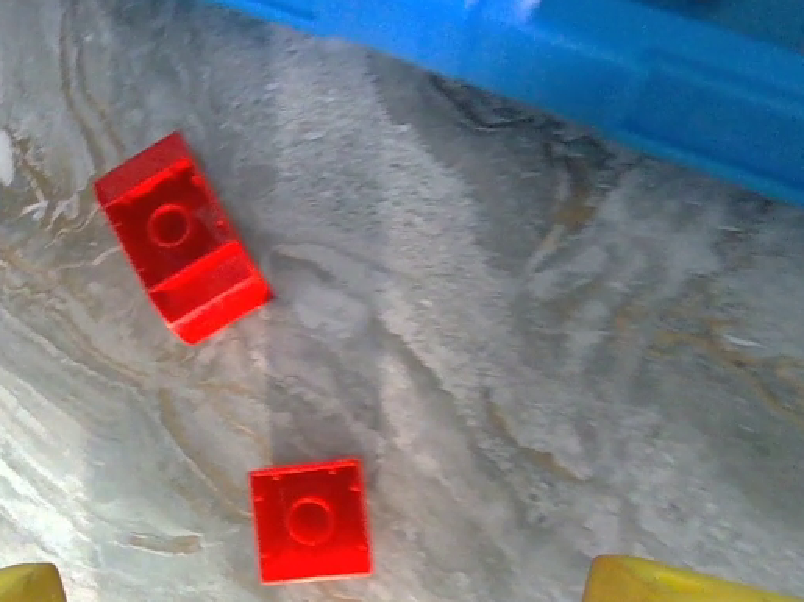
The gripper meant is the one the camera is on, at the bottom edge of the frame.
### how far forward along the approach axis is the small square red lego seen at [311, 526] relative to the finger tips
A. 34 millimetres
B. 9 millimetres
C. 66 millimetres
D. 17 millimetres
C

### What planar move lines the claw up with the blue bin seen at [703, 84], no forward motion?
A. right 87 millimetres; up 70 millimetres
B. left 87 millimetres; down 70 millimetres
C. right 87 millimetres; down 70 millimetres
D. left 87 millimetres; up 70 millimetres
A

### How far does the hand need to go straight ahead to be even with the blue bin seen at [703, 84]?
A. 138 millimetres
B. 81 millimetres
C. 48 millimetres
B

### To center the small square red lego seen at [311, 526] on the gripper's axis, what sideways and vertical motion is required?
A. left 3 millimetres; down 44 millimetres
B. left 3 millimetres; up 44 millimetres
A

